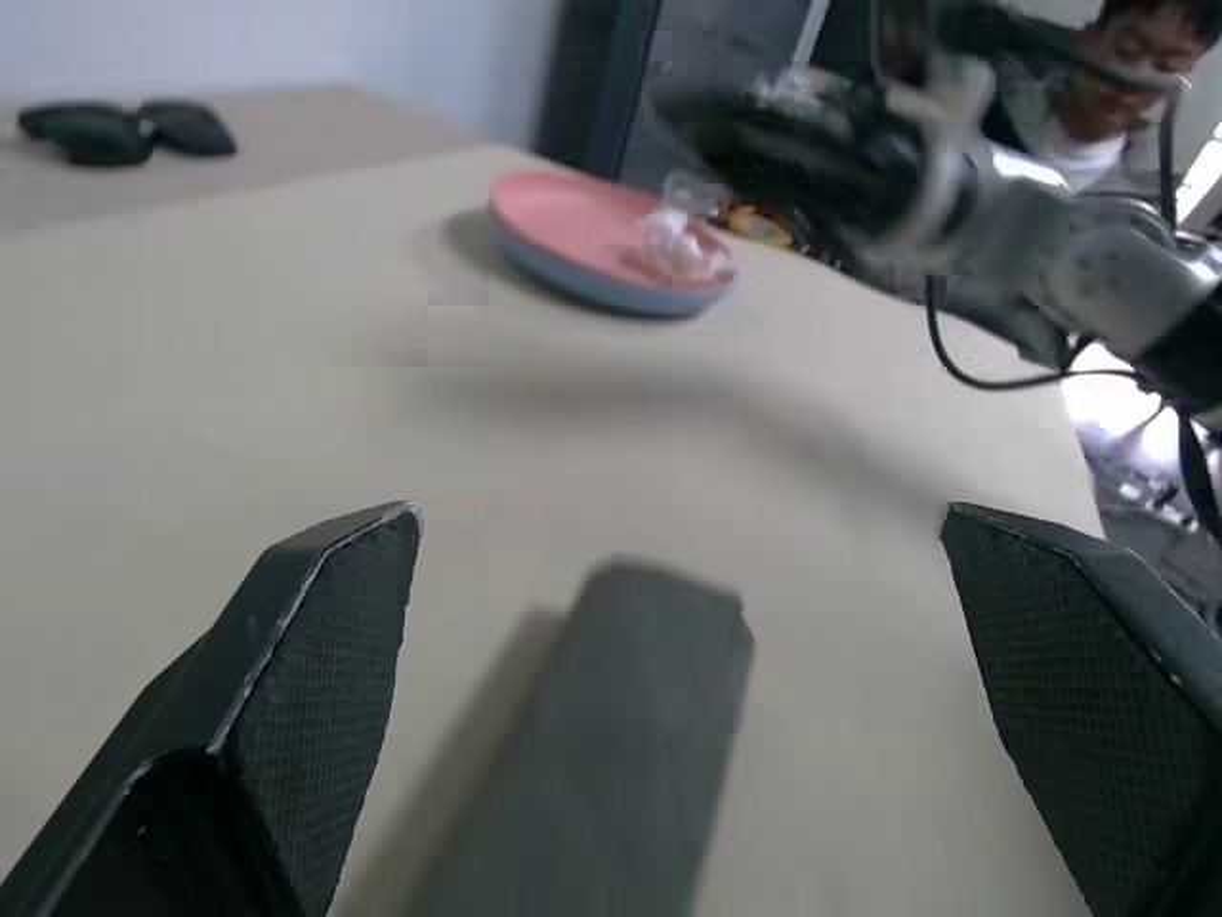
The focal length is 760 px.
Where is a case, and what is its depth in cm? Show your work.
Location: (613, 744)
Edge pixels: (517, 724), (711, 829)
Span in the image = √((711 − 517)² + (829 − 724)²) = 221 px
Actual span ≈ 5.5 cm
Distance = focal length × actual span / span in the image = 760 × 5.5 / 221 = 18.9 cm
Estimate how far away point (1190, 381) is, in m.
0.318
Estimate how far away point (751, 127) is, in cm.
29.3
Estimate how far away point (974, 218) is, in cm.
32.1
